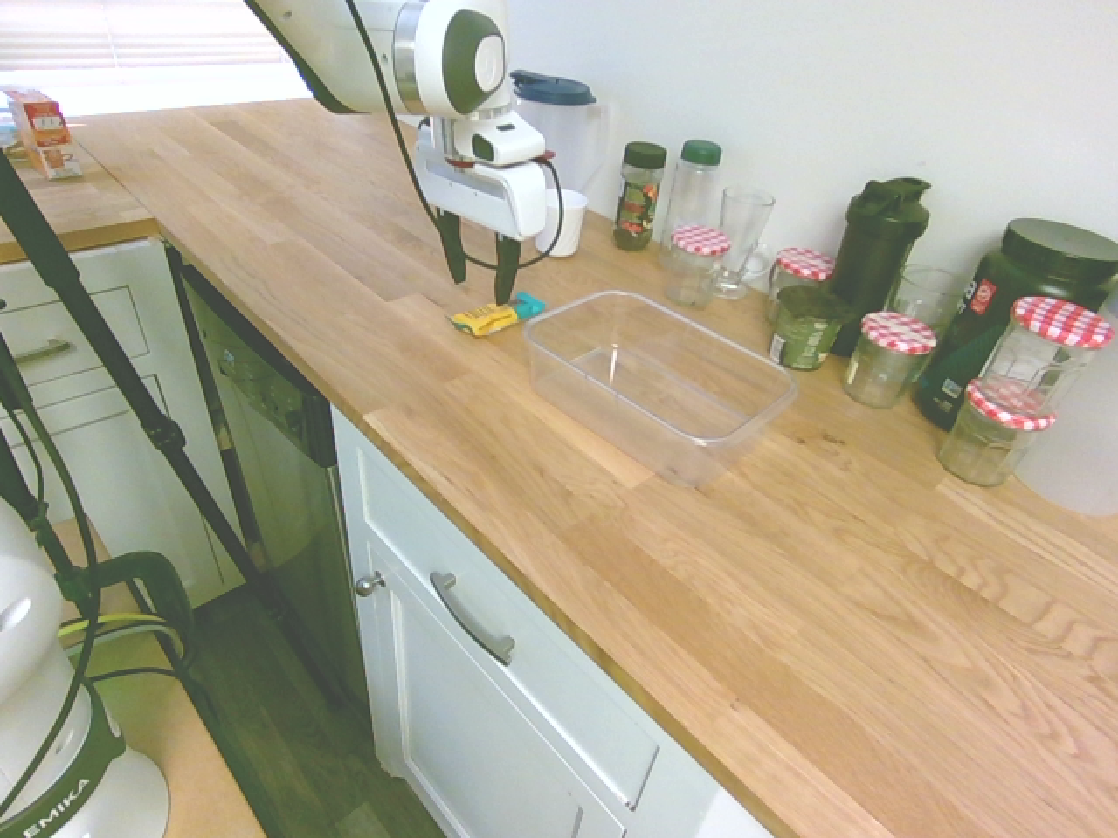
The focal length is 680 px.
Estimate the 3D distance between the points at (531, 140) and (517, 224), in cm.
8.4
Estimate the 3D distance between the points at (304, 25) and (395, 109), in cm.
9.9
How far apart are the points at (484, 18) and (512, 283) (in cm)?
28.5
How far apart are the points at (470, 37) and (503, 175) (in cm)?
13.7
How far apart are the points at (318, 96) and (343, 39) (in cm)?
6.2
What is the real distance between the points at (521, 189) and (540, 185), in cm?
2.6
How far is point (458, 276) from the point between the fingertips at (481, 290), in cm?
4.1
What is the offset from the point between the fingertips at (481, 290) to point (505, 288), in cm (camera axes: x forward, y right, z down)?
-4.3, 3.4, 0.6
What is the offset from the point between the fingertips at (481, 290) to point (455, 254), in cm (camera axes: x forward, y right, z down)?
-0.3, -3.2, -4.5
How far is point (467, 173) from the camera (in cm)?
75.2
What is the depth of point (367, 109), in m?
0.640
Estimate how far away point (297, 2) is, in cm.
53.6
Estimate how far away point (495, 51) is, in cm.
62.2
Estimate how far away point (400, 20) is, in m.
0.578
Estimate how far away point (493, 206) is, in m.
0.738
